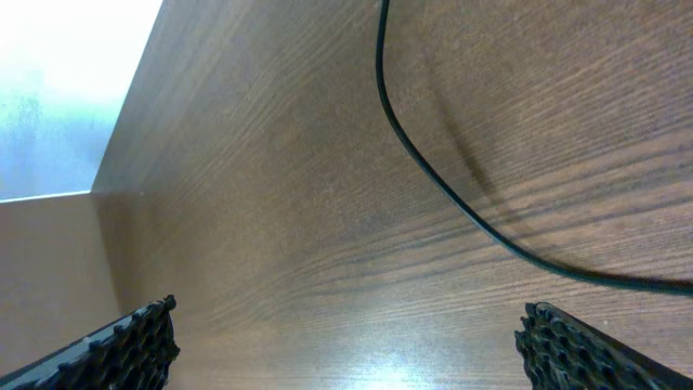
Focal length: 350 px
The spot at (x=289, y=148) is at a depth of 31.2 centimeters.
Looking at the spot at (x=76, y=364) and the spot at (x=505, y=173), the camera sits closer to the spot at (x=76, y=364).
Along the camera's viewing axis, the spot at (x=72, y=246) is 79.5 centimeters out.
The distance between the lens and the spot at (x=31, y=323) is 70.7 centimeters.
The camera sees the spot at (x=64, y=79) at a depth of 52.8 centimeters.
